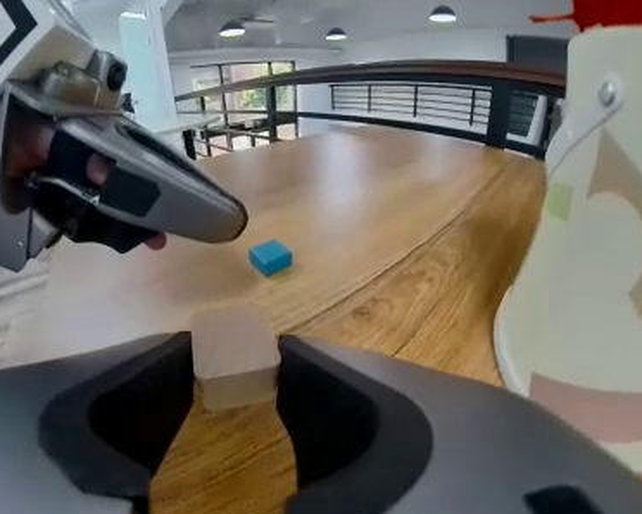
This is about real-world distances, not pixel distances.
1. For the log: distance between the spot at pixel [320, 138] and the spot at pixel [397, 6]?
6.99 m
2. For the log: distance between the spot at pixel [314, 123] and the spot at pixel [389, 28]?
3.55 m
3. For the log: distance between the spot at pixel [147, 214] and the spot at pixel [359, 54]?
8.33 m
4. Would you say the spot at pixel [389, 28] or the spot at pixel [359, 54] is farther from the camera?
the spot at pixel [359, 54]
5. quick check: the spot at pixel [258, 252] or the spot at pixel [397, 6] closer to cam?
the spot at pixel [258, 252]
